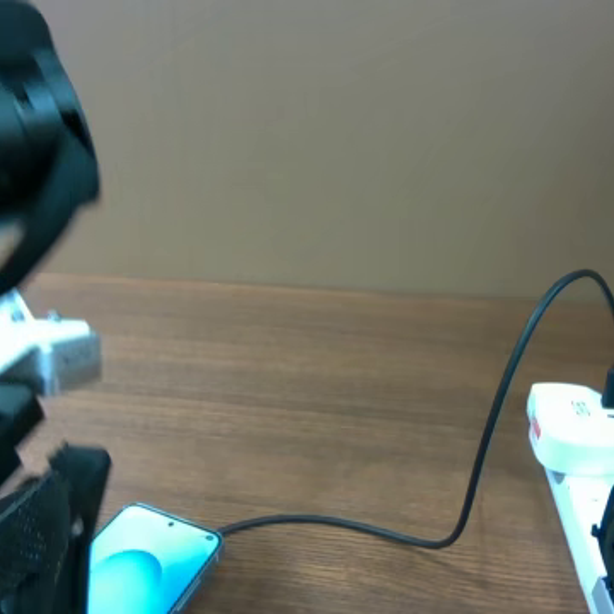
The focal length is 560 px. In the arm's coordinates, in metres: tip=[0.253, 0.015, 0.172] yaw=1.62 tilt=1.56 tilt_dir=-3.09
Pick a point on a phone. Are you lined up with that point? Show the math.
Phone: pixel (154, 551)
Going straight down, the gripper lands: below the picture
Offset right in the picture ≈ -0.091 m
Offset up in the picture ≈ 0.136 m
Picture right, in the arm's axes = (cos(yaw), sin(yaw)) = (cos(1.62), sin(1.62)) = (-0.049, 0.999)
Picture up, in the arm's axes = (-sin(yaw), cos(yaw)) = (-0.999, -0.049)
Move = offset right × picture right + offset up × picture up = -0.091 × (-0.049, 0.999) + 0.136 × (-0.999, -0.049) = (-0.131, -0.098) m
New position = tip + move = (0.253, 0.015) + (-0.131, -0.098) = (0.122, -0.083) m
Distance to move = √((-0.131)² + (-0.098)²) = 0.164 m
Lined up (within 0.02 m)? 0.164 ≥ 0.02, so no
